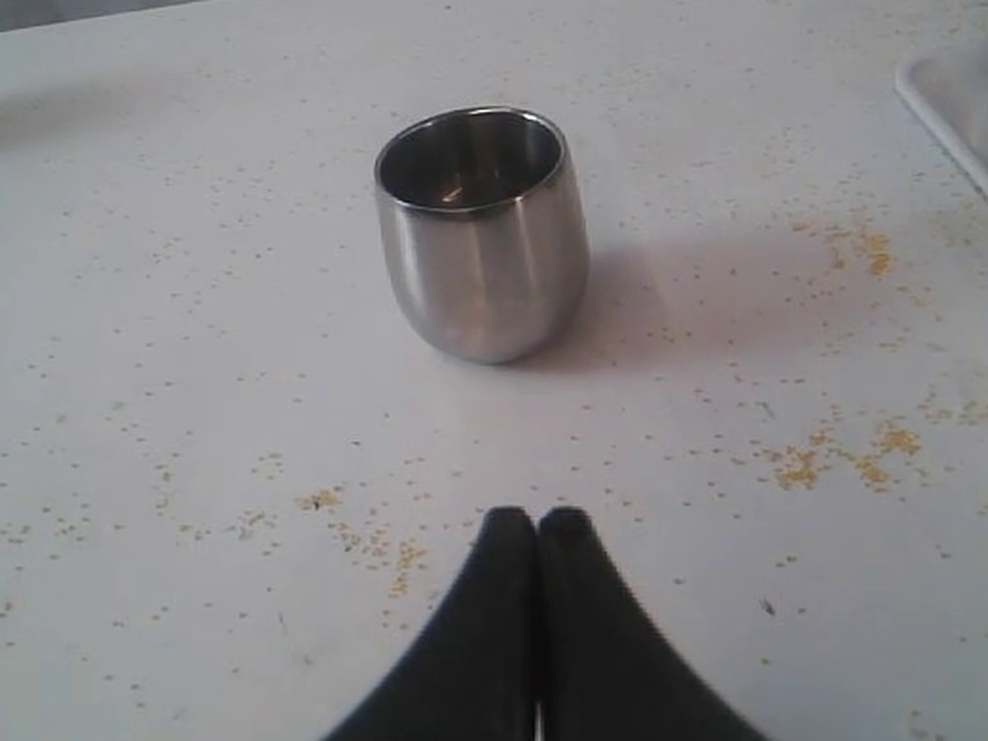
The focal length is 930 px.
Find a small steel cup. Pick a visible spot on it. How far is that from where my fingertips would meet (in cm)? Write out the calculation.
Where the fingertips would meet: pixel (535, 576), depth ≈ 12.0 cm
Small steel cup: pixel (482, 228), depth ≈ 30.3 cm
Ahead = object depth − fingertip depth = 30.3 − 12.0 = 18.3 cm
Right of the fingertips ≈ -1.5 cm
Down from the fingertips ≈ -6.4 cm
Distance = √(ahead² + right² + down²) = √(18.3² + (-1.5)² + (-6.4)²) = 19.4 cm
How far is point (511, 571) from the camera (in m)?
0.097
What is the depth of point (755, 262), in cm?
38.0
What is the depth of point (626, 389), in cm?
33.5
